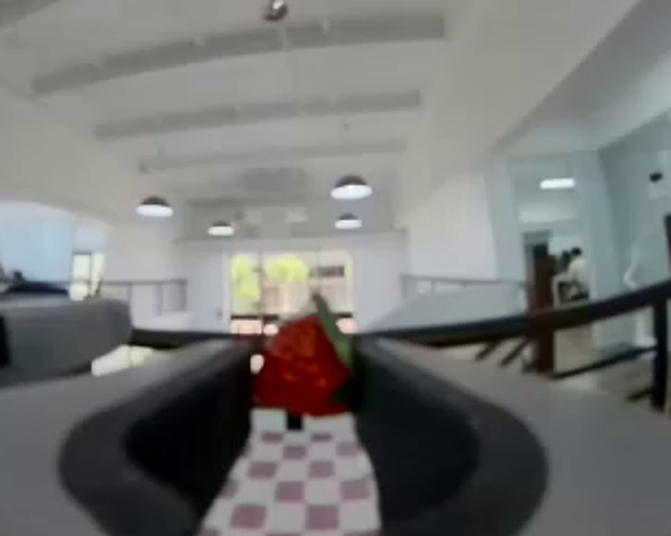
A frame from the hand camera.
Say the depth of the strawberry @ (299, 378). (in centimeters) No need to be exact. 11
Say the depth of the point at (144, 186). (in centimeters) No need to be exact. 571
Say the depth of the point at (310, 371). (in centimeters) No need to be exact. 11
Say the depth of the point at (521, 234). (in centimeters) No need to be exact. 347
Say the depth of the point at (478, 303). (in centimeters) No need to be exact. 252
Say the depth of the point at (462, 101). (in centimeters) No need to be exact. 306
